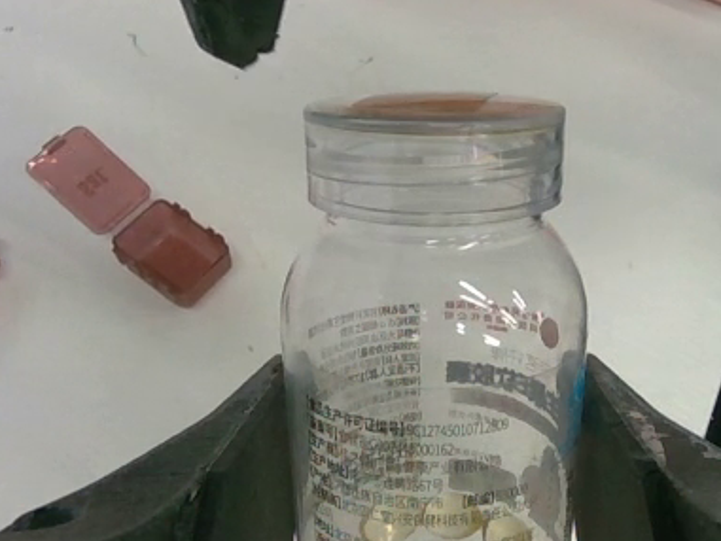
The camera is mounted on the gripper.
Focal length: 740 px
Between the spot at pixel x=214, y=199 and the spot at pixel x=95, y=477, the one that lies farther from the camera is the spot at pixel x=214, y=199.
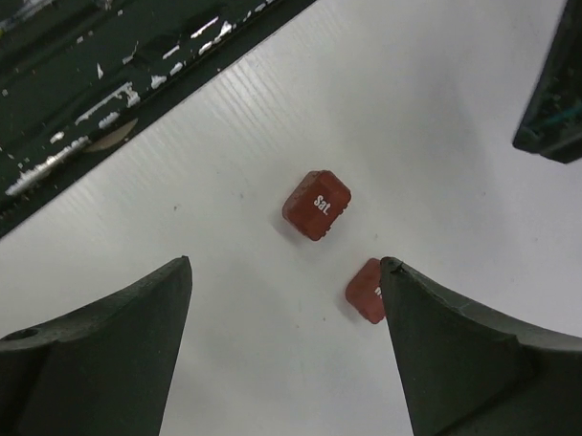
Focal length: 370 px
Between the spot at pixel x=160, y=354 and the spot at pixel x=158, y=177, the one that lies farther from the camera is the spot at pixel x=158, y=177.
